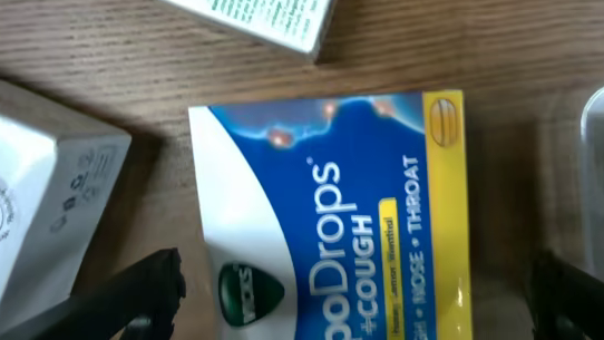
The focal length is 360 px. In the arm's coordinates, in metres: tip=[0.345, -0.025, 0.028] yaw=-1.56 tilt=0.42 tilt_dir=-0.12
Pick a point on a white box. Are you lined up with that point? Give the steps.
White box: pixel (61, 149)
Going straight down, the gripper lands at: (351, 254)
Error right in the image ≈ -0.076 m
Error up in the image ≈ 0.031 m
Image right, in the arm's axes = (cos(yaw), sin(yaw)) = (cos(-1.56), sin(-1.56)) = (0.011, -1.000)
Image up, in the arm's axes = (-sin(yaw), cos(yaw)) = (1.000, 0.011)
Move = error right × image right + error up × image up = -0.076 × (0.011, -1.000) + 0.031 × (1.000, 0.011) = (0.030, 0.076) m
Target = tip + move = (0.345, -0.025) + (0.030, 0.076) = (0.375, 0.051) m
Length of the move = √(0.030² + 0.076²) = 0.082 m
Lined up (within 0.02 m)? 0.082 ≥ 0.02, so no
